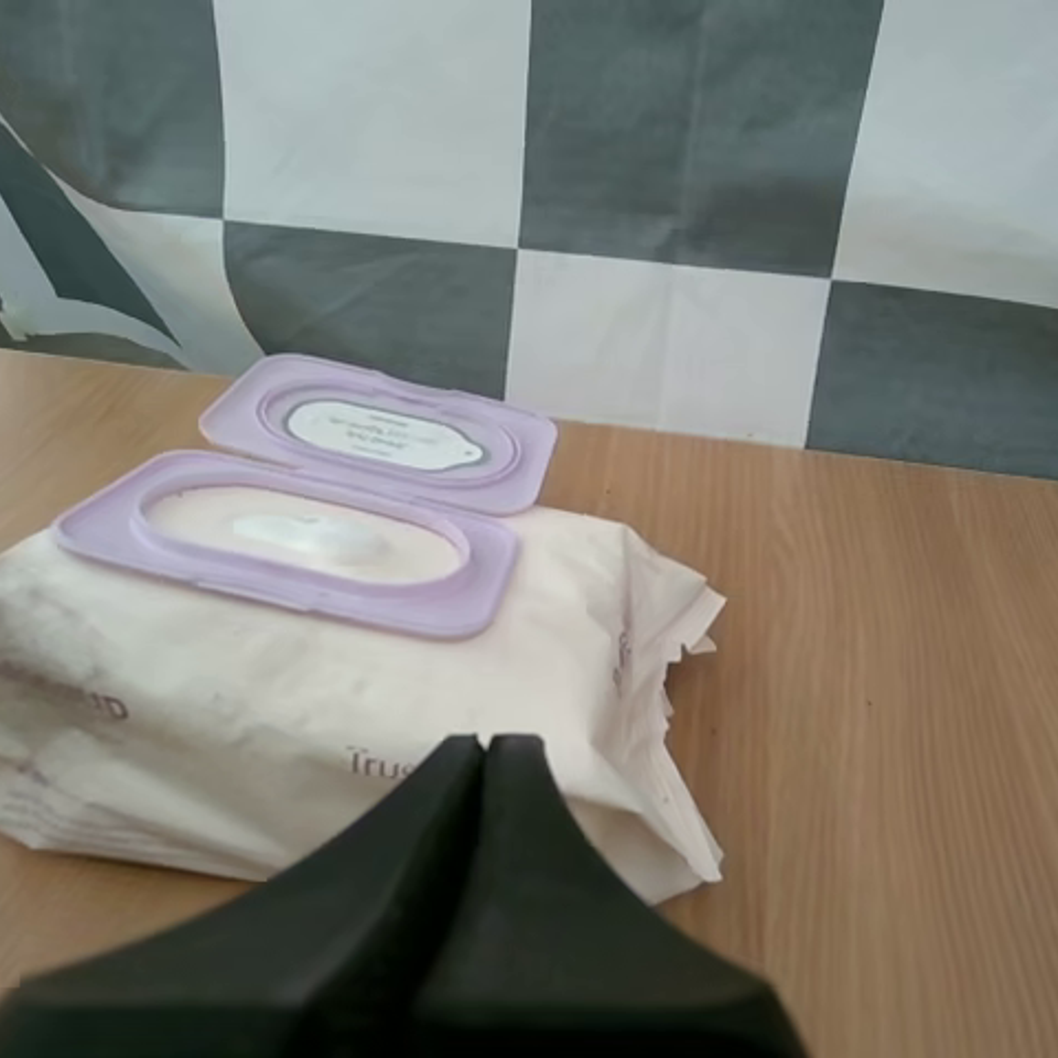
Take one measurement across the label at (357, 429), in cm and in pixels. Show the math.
Physical span ≈ 6.7 cm
Edge pixels: (289, 415), (483, 457)
Span in the image = √((483 − 289)² + (457 − 415)²) = 198 px
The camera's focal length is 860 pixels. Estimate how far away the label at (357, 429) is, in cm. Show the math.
Distance from the camera = focal length × physical span ÷ span in the image = 860 × 6.7 ÷ 198 = 29.1 cm
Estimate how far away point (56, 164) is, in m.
0.448
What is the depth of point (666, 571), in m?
0.274
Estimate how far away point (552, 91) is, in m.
0.402
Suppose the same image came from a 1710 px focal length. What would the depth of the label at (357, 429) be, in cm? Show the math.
Distance from the camera = focal length × physical span ÷ span in the image = 1710 × 6.7 ÷ 198 = 57.9 cm
